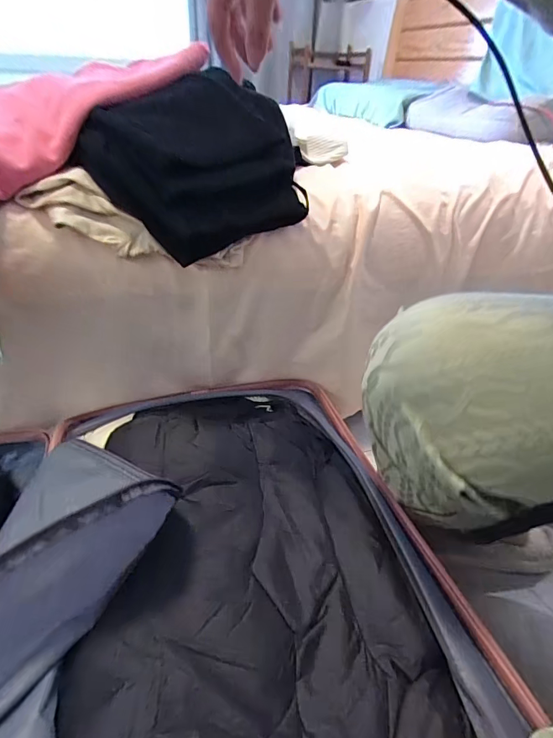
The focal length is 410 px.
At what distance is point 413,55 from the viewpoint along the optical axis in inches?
68.60

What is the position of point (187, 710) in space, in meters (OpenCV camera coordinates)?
(-0.076, 0.293, 0.349)

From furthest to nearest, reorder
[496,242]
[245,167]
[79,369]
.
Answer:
1. [496,242]
2. [79,369]
3. [245,167]

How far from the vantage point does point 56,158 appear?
48.5 centimetres

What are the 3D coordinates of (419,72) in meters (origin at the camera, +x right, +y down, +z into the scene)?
(0.613, -1.273, 1.745)

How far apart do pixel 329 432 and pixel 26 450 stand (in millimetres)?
465

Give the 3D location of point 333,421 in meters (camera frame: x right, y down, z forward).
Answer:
(0.093, 0.085, 0.663)

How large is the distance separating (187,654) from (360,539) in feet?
0.726

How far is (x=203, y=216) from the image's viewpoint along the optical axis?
1.619 ft

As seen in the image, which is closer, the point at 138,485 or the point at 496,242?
the point at 138,485

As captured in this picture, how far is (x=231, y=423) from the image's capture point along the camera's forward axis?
0.607 m

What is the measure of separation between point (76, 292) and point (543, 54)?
1305mm

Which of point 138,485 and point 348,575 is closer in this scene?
point 138,485

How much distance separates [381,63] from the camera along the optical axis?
2235 mm

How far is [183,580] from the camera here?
1.411 ft

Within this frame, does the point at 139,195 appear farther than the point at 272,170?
No

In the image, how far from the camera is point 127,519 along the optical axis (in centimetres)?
36.0

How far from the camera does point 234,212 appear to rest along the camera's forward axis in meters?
0.513

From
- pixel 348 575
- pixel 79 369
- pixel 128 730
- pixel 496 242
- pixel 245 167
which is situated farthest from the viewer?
pixel 496 242

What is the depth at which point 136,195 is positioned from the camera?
1.592ft

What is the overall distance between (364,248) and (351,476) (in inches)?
13.25

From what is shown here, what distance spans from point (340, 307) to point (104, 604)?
0.490 m

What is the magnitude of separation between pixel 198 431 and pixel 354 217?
387 millimetres
